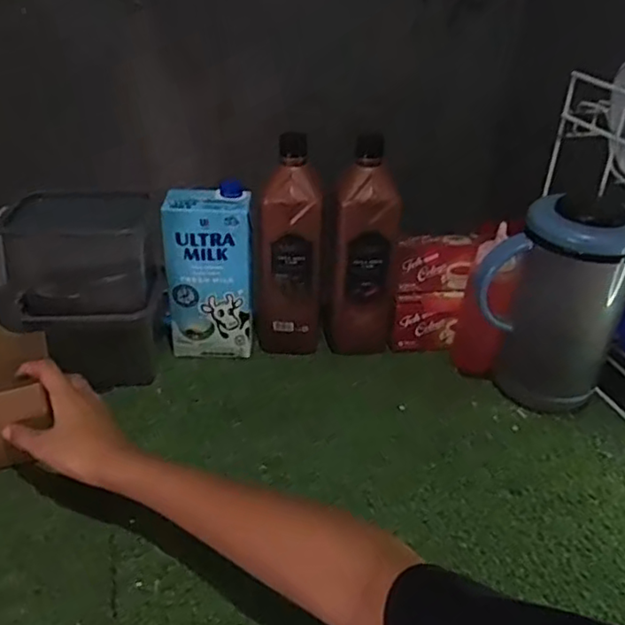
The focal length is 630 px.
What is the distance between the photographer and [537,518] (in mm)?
572

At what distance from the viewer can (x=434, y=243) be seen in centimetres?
78.7

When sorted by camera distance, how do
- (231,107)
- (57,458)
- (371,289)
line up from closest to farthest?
(57,458) < (371,289) < (231,107)

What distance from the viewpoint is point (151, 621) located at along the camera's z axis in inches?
18.88

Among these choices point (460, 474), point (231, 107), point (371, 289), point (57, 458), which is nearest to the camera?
point (57, 458)

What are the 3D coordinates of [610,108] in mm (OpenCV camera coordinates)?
(341, -233, 723)

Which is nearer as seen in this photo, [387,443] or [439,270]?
[387,443]

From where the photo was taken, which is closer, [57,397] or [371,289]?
[57,397]

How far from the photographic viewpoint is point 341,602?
38.8cm

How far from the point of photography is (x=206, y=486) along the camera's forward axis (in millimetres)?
466

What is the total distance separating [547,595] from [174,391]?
438 millimetres

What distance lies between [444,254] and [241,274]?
10.11 inches

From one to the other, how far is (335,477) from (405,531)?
0.275 feet

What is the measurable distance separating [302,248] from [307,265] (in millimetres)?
22

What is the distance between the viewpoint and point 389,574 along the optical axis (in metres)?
0.374

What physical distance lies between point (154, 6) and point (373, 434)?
53.41 inches

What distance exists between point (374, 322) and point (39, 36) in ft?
4.343

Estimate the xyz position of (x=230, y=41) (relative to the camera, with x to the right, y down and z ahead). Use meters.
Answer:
(-0.206, -0.684, 1.592)

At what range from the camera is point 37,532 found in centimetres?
55.1

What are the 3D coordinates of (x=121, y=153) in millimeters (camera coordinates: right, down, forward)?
(-519, -432, 1720)

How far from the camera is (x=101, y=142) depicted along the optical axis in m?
1.707

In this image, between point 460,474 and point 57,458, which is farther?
point 460,474

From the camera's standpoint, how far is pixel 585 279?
64.3cm
